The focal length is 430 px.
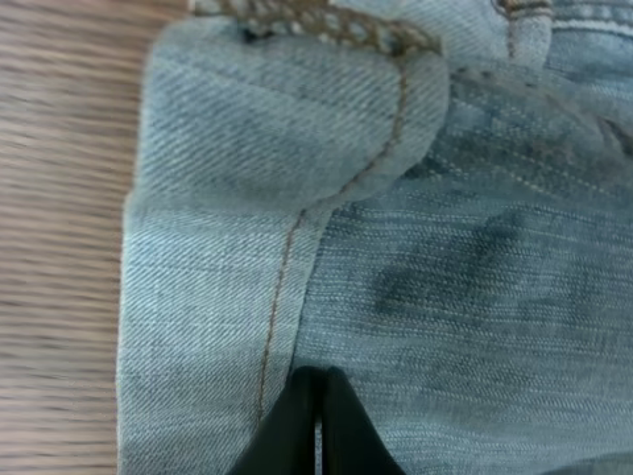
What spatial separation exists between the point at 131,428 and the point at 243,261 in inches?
1.75

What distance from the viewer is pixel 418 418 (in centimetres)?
10.4

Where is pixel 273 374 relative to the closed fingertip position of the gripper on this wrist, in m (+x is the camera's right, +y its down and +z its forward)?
(-0.010, -0.004, 0.000)

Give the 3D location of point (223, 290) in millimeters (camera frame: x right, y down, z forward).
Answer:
(-19, 11, 88)

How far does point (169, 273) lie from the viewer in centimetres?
8.5

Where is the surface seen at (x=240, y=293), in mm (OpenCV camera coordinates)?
(-16, 12, 89)

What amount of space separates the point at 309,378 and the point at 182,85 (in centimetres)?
6.0

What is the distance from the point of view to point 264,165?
7.9 cm

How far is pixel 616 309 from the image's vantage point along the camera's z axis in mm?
105

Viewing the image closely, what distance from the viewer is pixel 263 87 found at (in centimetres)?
7.4

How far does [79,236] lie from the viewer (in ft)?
0.27

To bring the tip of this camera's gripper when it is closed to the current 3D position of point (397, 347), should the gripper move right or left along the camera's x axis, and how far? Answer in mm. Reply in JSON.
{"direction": "right", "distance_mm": 18}

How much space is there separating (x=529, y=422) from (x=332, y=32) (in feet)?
0.34

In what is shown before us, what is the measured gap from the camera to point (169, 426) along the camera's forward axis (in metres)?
0.09

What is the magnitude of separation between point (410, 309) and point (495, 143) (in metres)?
0.04

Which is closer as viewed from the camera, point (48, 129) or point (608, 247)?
point (48, 129)

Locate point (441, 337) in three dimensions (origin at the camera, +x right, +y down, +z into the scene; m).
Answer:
(0.029, 0.023, 0.100)

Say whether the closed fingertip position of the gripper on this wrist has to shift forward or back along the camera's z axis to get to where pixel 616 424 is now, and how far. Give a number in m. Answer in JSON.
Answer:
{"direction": "forward", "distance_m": 0.018}

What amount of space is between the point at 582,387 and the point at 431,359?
4.2cm

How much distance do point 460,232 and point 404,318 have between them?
23 mm

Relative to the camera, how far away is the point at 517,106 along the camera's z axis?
85 mm

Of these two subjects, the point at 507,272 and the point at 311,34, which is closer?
the point at 311,34

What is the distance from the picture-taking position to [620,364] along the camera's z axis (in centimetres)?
10.8

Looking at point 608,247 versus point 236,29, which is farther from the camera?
point 608,247

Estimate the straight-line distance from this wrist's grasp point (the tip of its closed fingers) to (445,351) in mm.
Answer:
31
